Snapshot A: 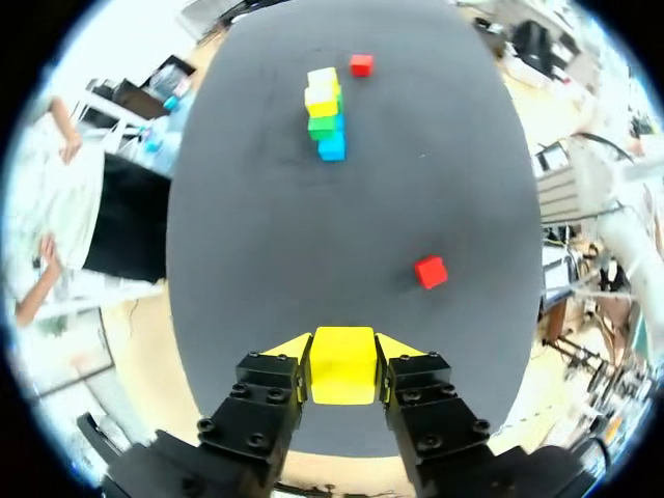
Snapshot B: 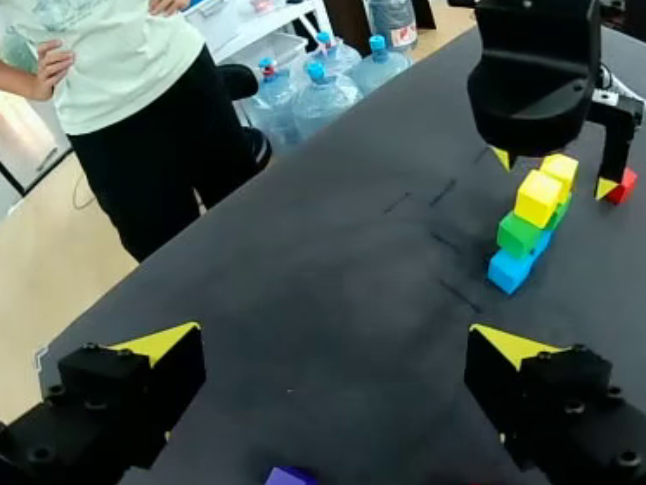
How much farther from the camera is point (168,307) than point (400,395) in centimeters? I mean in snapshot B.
12.0 cm

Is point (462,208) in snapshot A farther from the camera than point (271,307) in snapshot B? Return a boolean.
false

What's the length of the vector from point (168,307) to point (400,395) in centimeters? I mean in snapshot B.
27.9 cm

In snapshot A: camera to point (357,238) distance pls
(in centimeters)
28.6 cm

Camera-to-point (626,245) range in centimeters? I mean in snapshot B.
27.9 cm

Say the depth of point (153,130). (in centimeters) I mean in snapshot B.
59.4 cm

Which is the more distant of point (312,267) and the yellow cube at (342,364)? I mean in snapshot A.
point (312,267)

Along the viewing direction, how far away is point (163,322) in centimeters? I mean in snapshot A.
118.8 cm

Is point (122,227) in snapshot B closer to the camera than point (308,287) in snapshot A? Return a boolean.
false

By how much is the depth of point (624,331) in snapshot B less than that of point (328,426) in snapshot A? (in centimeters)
5.0 cm

